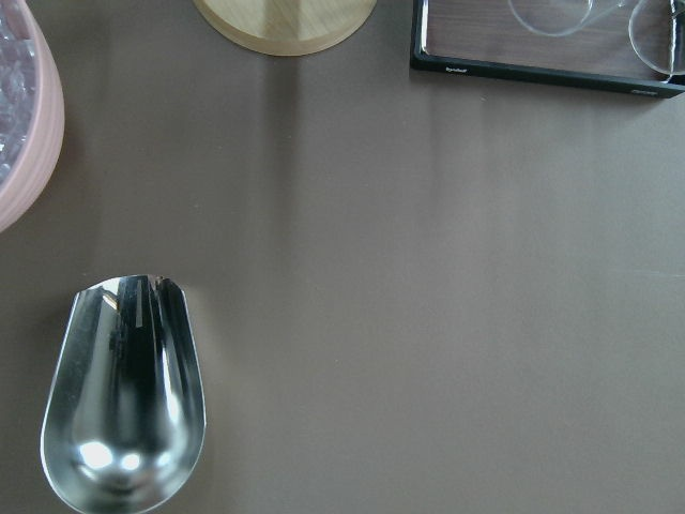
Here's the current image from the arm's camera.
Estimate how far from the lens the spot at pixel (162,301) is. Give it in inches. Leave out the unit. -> 12.8
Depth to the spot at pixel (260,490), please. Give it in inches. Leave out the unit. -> 13.1
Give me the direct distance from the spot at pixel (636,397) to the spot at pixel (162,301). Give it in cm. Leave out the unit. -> 34.1
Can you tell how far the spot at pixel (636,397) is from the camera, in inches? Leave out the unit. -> 14.1
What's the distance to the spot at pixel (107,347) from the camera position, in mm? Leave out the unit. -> 311
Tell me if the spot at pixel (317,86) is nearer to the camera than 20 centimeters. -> no
